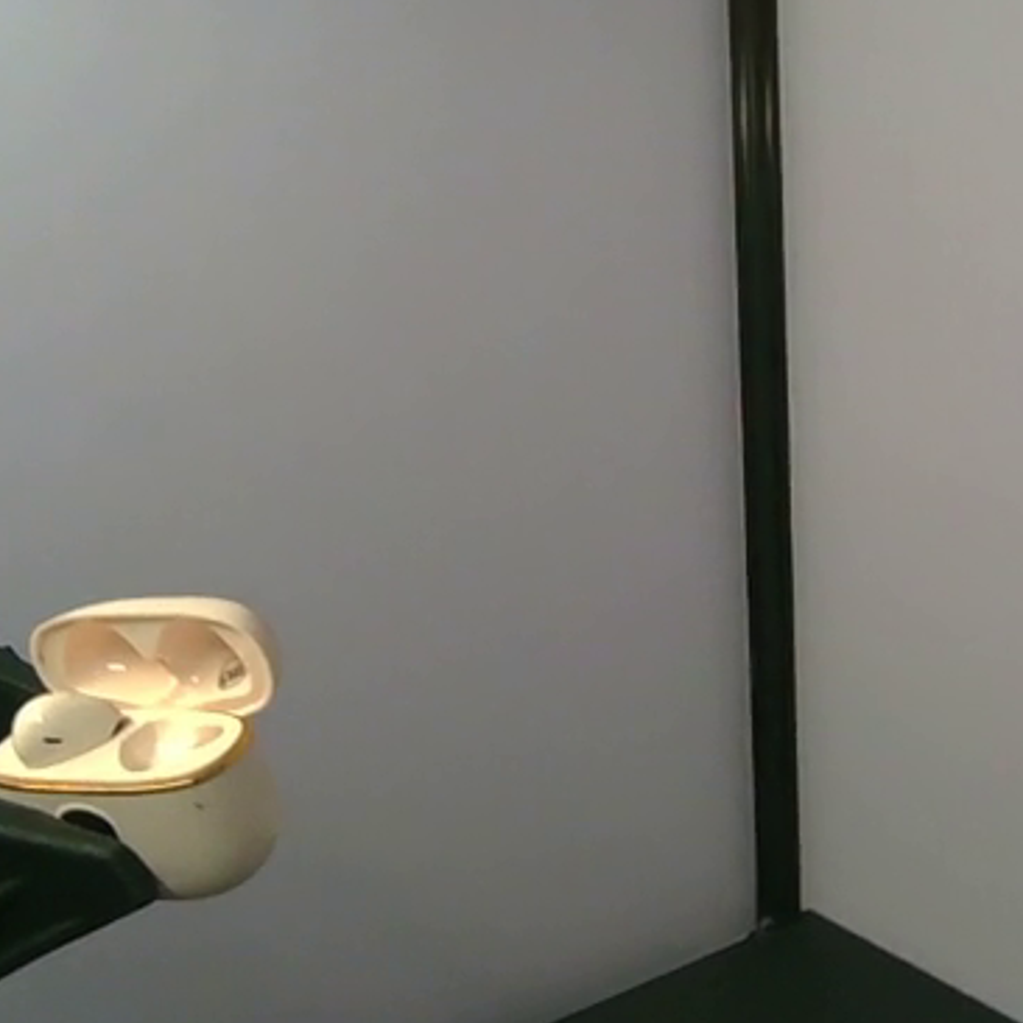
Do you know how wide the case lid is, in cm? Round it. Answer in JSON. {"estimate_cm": 2}
